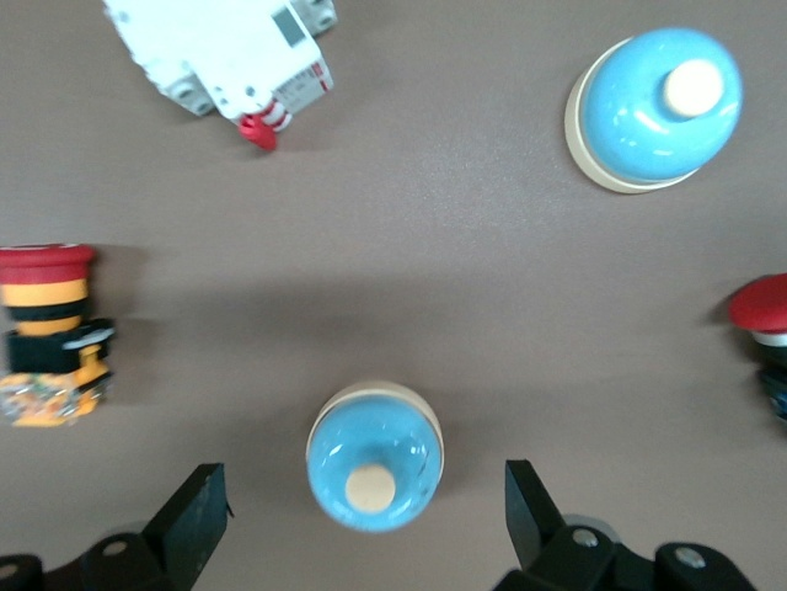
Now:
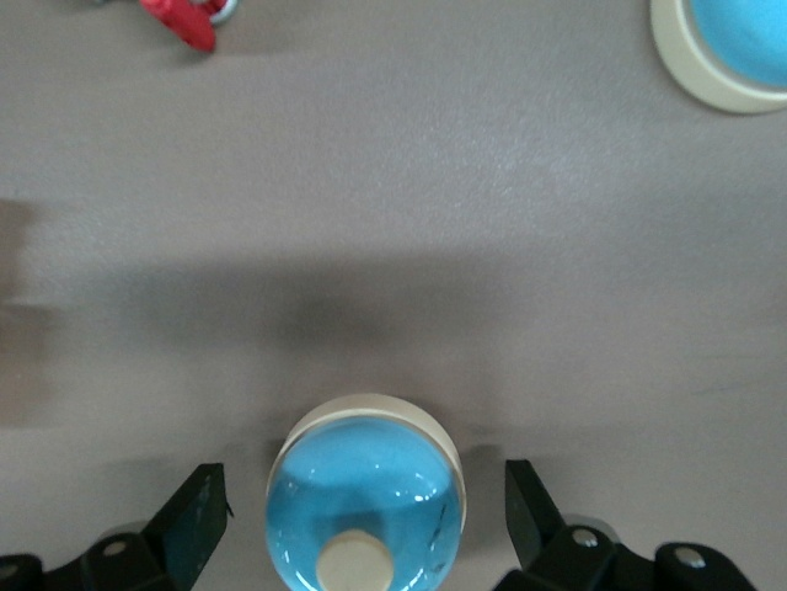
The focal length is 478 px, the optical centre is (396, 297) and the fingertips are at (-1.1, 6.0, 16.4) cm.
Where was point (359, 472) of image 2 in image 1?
[372, 430]
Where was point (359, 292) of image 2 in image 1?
[371, 310]
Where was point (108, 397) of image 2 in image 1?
[195, 382]
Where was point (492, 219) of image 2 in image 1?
[462, 262]
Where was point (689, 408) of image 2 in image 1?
[598, 390]
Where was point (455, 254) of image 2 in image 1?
[437, 285]
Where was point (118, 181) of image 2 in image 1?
[207, 234]
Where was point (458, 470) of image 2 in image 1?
[438, 433]
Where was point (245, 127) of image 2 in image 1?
[294, 199]
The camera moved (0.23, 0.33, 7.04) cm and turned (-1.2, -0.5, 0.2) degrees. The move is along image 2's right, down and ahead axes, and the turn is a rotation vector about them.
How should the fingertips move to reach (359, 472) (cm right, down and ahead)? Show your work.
Match in image 1: (372, 430)
Lens distortion: small
Without the rotation = (372, 430) rotated by (1.2, 0.5, -0.2) degrees = (377, 419)
Disparity in y = 419 - 472 = -53 px
Pixels from centre = 419 - 297 = 122 px
Depth = (focal length * move down - pixels from centre * move ahead) / disparity = (478 * 0.33 - 122 * 7.04) / (-53) = (157.74 - 858.88) / (-53) = -701.14 / (-53) = 13.2 cm
Right of the camera = (x - centre x) * depth / focal length = (359 - 396) * 13.2 / 478 = -1.0 cm
Down from the camera = (y - centre y) * depth / focal length = (472 - 297) * 13.2 / 478 = 4.8 cm
Offset = (right, down, depth) - fingertips = (-1.0, 4.8, 13.2) - (-1.1, 6.0, 16.4) = (0.1, -1.2, -3.2) cm
Would closing now pinch that exact spot? maybe
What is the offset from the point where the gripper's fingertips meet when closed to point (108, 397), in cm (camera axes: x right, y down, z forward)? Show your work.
Match in image 1: (195, 382)
Lens distortion: small
Without the rotation = (195, 382) rotated by (1.2, 0.5, -0.2) degrees = (201, 372)
Disparity in x = 201 - 108 = 93 px
Pixels from centre = 201 - 396 = -195 px
Depth = (focal length * move right - pixels from centre * move ahead) / disparity = (478 * 0.23 - (-195) * 7.04) / 93 = (109.94 - (-1372.8)) / 93 = 1482.74 / 93 = 15.9 cm
Right of the camera = (x - centre x) * depth / focal length = (108 - 396) * 15.9 / 478 = -9.6 cm
Down from the camera = (y - centre y) * depth / focal length = (397 - 297) * 15.9 / 478 = 3.3 cm
Offset = (right, down, depth) - fingertips = (-9.6, 3.3, 15.9) - (-1.1, 6.0, 16.4) = (-8.5, -2.7, -0.5) cm
Would closing now pinch that exact spot? no
